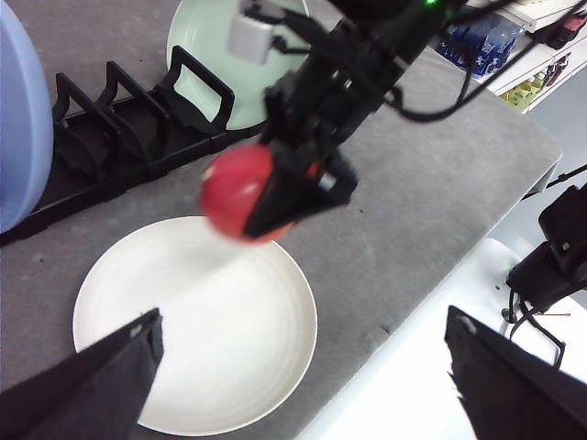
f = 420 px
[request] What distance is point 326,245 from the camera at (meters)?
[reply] That's 0.485 m.
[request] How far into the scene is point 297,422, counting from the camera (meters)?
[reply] Close to 0.353 m.
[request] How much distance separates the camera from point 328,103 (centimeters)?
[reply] The depth is 31.2 cm.
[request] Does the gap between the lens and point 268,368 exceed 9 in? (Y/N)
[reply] Y.
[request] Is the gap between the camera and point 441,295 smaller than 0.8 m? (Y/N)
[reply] Y.
